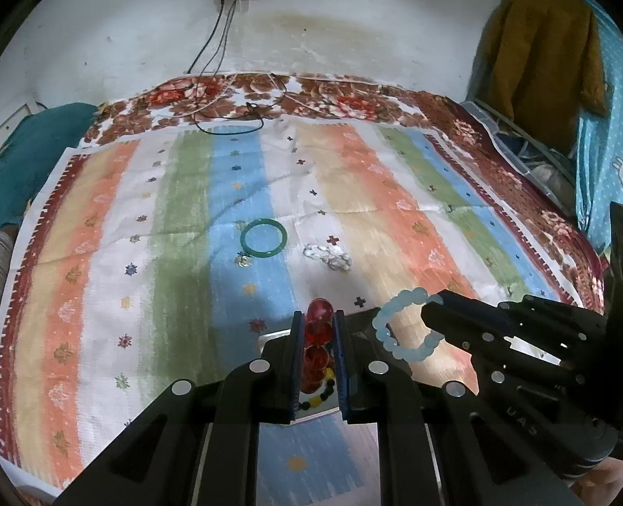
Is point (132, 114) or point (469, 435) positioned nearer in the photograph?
point (469, 435)

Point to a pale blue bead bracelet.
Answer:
[404,328]

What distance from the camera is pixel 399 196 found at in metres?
0.524

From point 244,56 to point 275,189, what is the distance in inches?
27.20

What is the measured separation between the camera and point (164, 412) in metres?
0.051

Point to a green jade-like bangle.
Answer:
(264, 238)

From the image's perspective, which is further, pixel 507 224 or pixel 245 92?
pixel 245 92

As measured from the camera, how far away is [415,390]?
0.207ft

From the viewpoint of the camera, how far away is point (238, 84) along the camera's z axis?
75.1cm

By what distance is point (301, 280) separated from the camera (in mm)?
359

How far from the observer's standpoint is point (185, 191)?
1.444 ft

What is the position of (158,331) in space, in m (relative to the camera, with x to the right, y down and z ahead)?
(-0.198, 0.100, 0.271)

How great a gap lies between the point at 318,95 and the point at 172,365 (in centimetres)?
90.1

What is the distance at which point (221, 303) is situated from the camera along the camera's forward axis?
1.042 feet

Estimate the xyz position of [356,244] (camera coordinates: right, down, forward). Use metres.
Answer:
(0.075, -0.014, 0.416)

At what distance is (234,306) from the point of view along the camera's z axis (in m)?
0.319

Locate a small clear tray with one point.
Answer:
[310, 410]

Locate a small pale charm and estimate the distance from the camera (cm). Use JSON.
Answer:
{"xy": [243, 261], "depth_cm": 36.6}

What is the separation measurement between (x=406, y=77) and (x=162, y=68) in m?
1.046

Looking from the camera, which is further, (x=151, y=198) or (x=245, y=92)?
(x=245, y=92)

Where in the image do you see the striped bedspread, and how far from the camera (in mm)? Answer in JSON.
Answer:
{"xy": [108, 275], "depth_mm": 301}

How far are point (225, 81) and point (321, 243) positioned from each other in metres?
0.783
